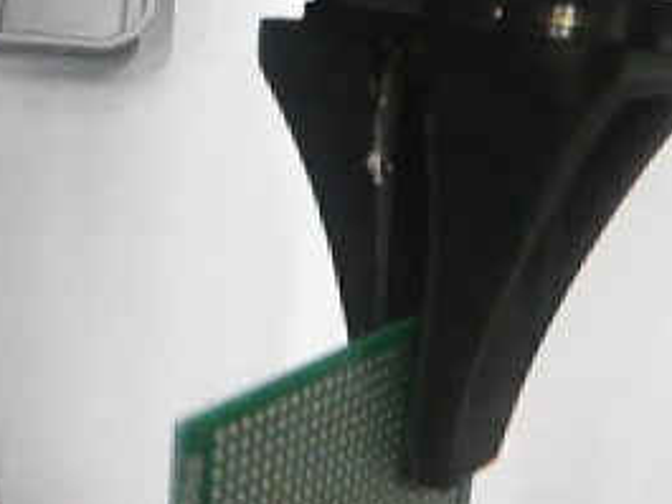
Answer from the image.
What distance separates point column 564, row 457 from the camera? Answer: Somewhere near 329 mm.
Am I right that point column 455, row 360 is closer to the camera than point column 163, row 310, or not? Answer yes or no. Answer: Yes
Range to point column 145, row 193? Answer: Roughly 360 mm from the viewpoint.
